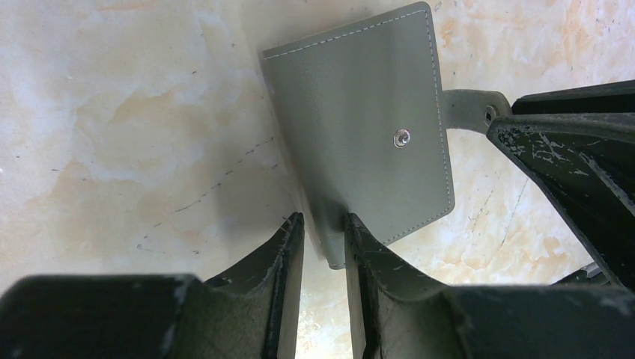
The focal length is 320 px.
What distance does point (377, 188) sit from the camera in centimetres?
15.0

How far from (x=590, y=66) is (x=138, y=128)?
314 mm

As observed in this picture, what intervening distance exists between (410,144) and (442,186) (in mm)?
34

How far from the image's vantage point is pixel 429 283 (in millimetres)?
75

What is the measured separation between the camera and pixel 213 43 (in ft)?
0.397

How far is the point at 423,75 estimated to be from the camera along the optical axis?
0.140 m

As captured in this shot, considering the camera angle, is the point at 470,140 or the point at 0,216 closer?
the point at 0,216

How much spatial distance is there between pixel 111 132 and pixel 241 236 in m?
0.064

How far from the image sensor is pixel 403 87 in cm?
13.8

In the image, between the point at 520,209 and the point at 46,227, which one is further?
the point at 520,209

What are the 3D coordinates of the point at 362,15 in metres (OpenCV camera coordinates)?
(0.018, -0.076, 0.148)

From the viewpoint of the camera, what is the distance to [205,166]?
12.9 cm

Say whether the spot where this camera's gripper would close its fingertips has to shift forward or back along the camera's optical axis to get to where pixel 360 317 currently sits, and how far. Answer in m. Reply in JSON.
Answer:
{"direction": "back", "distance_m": 0.059}

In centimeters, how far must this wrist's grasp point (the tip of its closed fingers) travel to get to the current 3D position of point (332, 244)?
1.3

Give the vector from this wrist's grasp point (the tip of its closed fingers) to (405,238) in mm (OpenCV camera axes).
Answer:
(49, 16, 44)

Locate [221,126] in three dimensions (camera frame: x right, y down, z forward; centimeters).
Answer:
(-4.0, -2.1, 12.8)

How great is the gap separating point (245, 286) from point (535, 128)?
10.7 centimetres

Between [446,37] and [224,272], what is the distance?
0.544ft

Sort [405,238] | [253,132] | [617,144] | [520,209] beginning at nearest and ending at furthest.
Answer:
[617,144]
[253,132]
[405,238]
[520,209]

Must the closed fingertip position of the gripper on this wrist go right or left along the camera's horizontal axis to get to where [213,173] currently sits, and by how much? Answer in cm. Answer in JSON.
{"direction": "left", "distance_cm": 4.4}

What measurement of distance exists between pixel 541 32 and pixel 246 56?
20.0 centimetres

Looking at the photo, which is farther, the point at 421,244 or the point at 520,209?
the point at 520,209

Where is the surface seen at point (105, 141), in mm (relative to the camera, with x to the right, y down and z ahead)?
(-75, -13, 111)

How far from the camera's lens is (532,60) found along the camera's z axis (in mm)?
214

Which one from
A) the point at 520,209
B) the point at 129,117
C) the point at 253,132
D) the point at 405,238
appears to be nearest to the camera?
the point at 129,117

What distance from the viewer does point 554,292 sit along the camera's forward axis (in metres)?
0.033

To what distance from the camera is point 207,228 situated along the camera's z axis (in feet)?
0.439
